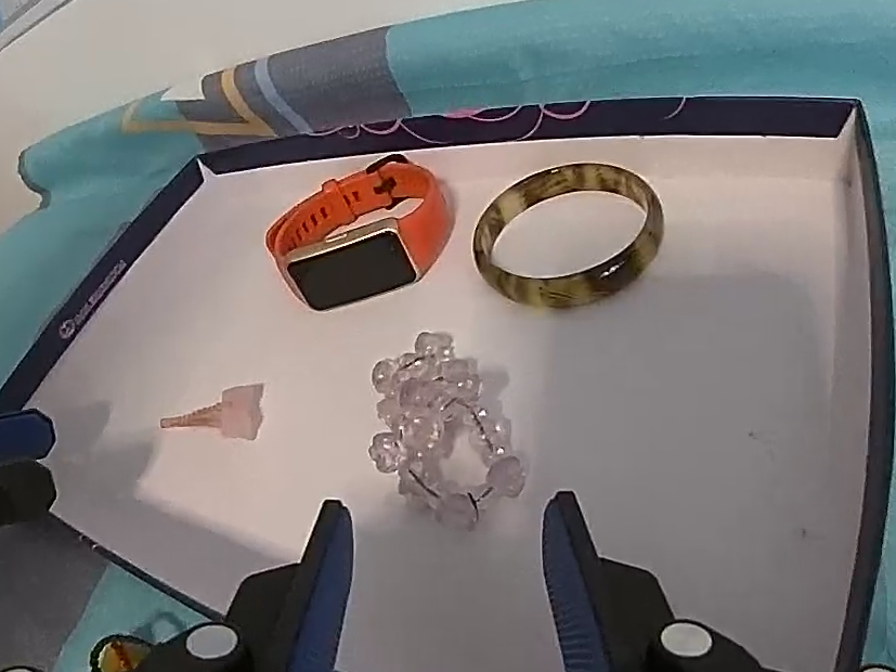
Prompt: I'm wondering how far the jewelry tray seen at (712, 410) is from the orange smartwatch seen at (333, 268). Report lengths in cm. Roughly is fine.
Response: 13 centimeters

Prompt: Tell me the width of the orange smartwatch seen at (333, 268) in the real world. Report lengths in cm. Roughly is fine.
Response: 6 centimeters

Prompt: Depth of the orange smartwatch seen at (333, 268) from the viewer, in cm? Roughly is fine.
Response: 22 centimeters

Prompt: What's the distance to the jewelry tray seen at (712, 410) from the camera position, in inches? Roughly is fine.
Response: 6 inches

